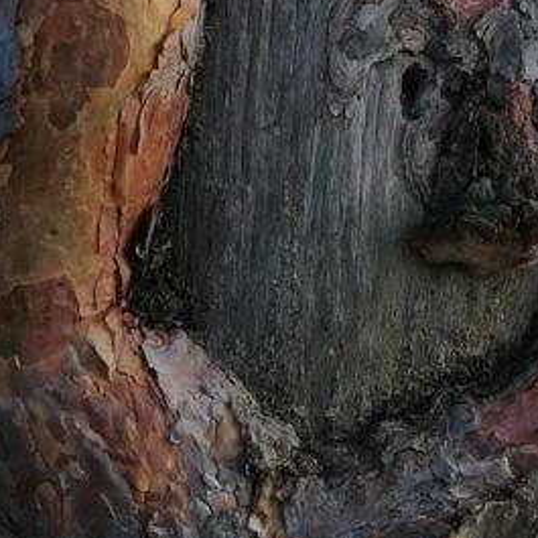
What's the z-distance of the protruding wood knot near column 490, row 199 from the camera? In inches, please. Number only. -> 37.6
